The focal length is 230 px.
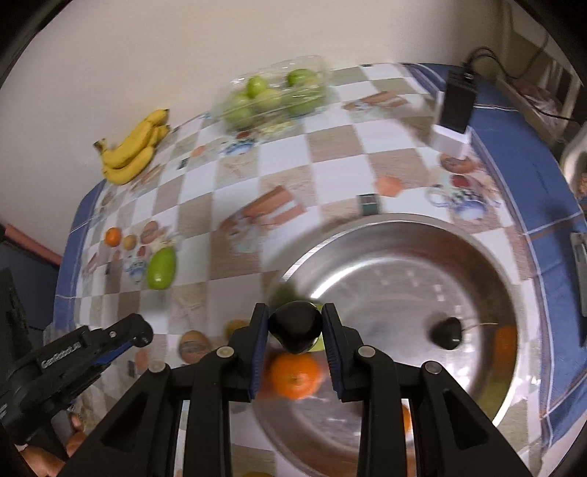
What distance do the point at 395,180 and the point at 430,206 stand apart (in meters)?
0.05

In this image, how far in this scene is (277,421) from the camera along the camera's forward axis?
0.481 ft

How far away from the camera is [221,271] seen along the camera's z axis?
24.0cm

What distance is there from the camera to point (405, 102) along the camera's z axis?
0.828 feet

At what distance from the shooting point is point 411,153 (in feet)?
0.73

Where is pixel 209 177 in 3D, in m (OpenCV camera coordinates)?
(-0.121, -0.109, 0.300)

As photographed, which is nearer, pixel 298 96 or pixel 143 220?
pixel 298 96

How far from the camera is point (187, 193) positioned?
30.3 centimetres

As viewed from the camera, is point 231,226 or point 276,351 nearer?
point 276,351

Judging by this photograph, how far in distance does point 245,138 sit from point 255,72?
148mm

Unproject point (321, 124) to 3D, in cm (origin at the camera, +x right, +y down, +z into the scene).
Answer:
(4.1, -17.8, 27.6)

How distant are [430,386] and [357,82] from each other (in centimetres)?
42.6

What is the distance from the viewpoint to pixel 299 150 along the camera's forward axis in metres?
0.27

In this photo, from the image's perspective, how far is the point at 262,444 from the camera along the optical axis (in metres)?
0.16

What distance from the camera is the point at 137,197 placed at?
0.36 metres

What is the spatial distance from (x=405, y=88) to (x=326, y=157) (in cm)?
21.6

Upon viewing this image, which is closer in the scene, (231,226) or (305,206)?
(305,206)
